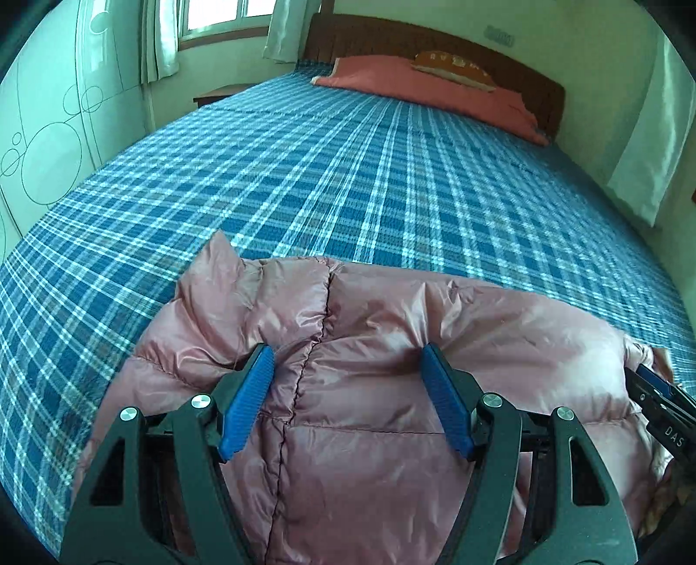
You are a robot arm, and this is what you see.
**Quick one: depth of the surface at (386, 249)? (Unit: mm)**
218 millimetres

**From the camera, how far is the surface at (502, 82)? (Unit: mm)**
874 millimetres

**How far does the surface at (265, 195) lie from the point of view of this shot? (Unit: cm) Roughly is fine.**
25 centimetres

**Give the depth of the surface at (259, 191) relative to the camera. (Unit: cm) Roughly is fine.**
25 centimetres

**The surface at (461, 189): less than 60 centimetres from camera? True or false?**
True

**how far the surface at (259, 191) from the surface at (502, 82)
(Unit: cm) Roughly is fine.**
141 centimetres

